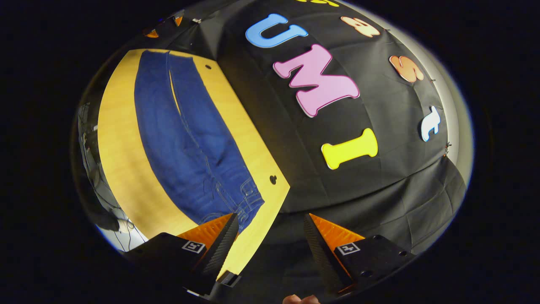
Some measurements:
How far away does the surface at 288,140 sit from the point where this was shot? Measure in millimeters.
Estimated at 708 mm.

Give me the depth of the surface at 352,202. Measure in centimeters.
About 67.0 cm from the camera.

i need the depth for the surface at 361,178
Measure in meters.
Looks like 0.613 m.

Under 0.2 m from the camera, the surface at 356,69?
no

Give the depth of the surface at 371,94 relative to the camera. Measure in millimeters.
I'd say 427 mm.

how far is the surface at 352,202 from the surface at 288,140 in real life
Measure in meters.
It's about 0.583 m.

